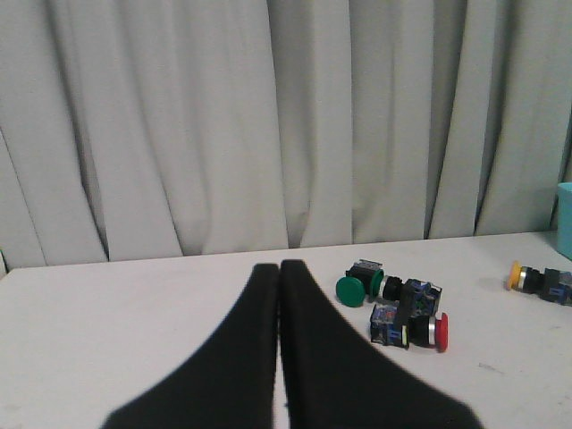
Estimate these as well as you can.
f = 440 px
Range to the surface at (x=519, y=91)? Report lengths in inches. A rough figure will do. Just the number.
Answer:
24
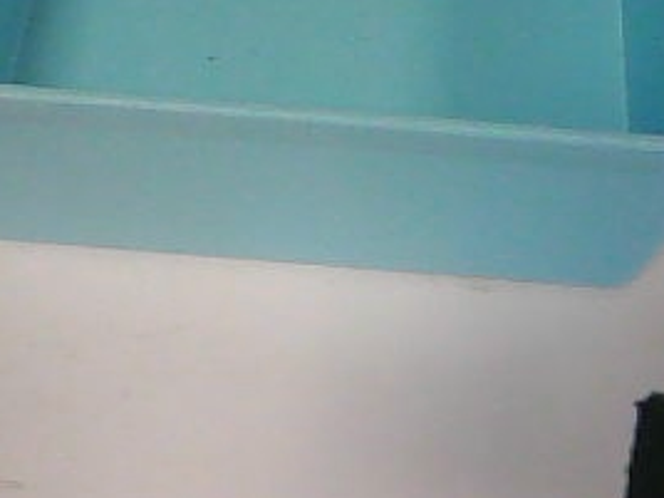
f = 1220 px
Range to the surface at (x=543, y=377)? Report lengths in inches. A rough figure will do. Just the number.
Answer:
16
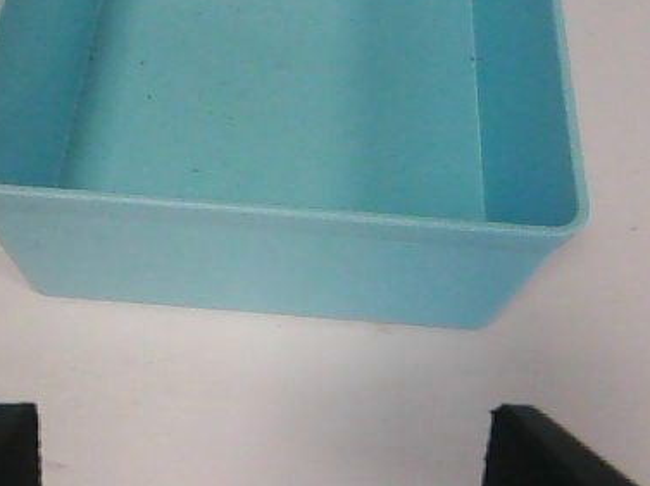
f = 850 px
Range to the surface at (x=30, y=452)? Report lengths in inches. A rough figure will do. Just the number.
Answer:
4
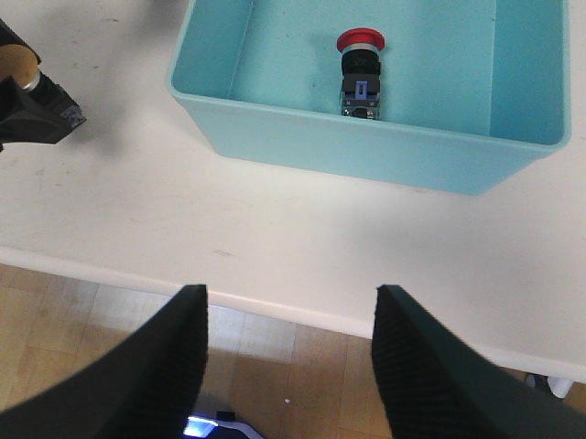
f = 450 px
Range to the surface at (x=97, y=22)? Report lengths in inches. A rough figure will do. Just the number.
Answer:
16
